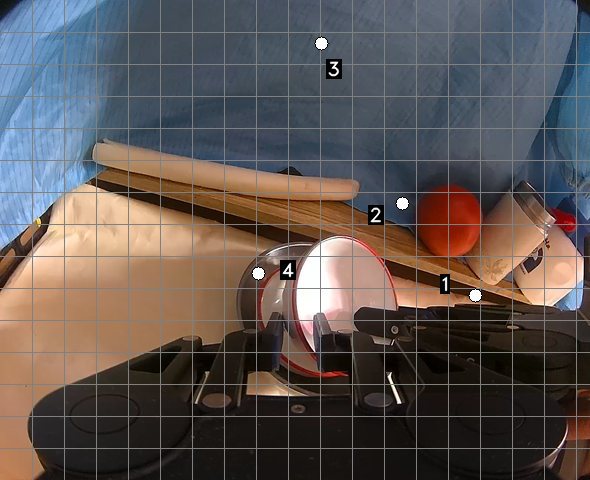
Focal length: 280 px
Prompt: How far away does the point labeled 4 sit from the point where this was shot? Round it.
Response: 7 inches

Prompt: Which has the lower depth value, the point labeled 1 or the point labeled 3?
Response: the point labeled 3

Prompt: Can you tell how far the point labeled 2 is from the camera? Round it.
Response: 10 inches

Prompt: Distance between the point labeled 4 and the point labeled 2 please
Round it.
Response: 7 inches

